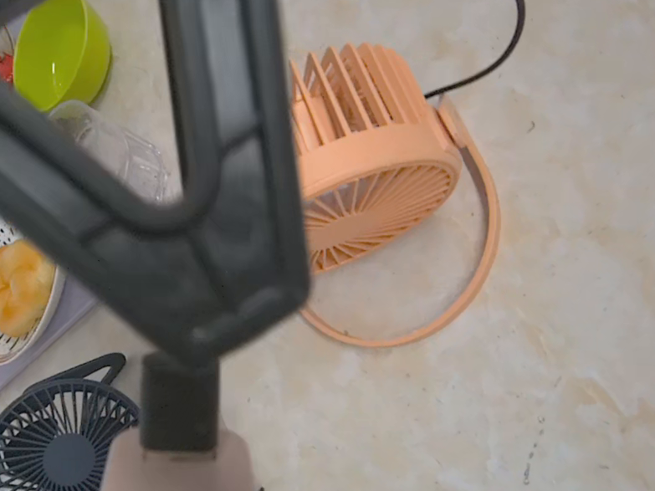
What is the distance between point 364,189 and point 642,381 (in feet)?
0.528

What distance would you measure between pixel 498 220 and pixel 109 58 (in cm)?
36.2

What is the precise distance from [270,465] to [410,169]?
8.70 inches

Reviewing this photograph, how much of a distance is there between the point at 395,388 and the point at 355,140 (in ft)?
0.539

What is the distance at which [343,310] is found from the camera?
1.247 ft

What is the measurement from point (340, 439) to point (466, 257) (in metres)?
0.130

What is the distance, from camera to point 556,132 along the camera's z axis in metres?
0.350

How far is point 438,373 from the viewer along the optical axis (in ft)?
1.167

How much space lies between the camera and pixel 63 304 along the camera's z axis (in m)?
0.475

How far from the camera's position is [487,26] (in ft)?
1.213

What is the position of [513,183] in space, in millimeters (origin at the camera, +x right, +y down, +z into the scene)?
(95, -31, 354)

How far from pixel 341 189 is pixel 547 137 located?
14.0 centimetres

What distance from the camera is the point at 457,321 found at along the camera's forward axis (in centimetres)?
35.6

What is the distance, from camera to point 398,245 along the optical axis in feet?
1.220

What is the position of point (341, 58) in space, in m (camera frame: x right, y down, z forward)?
(0.004, -0.082, 0.281)

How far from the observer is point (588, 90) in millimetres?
347

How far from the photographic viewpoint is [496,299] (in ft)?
1.149

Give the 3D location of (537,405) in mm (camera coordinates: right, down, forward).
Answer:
(103, 79, 337)
